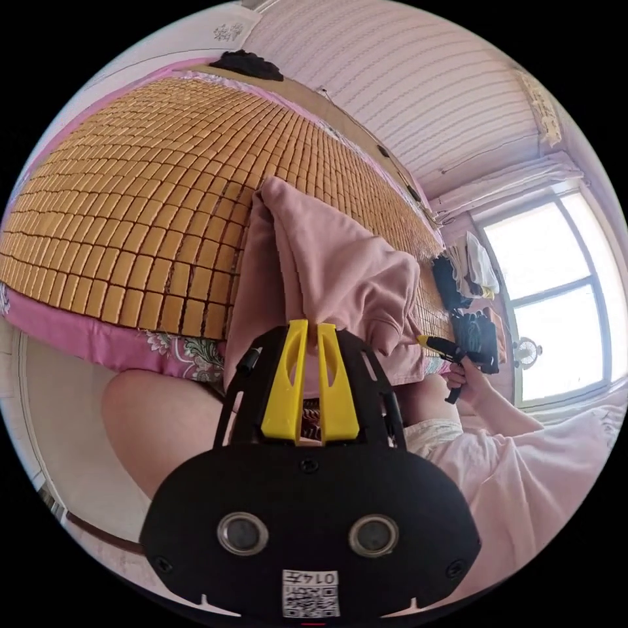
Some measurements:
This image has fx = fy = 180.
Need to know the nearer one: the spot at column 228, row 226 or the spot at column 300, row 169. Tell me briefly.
the spot at column 228, row 226

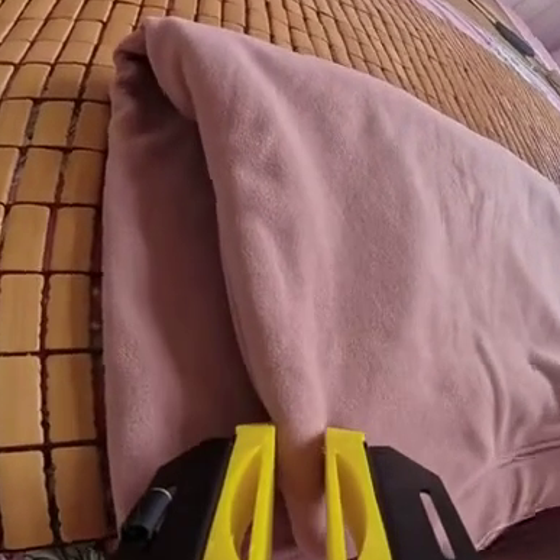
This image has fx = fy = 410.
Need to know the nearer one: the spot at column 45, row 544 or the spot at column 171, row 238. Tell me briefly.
the spot at column 45, row 544

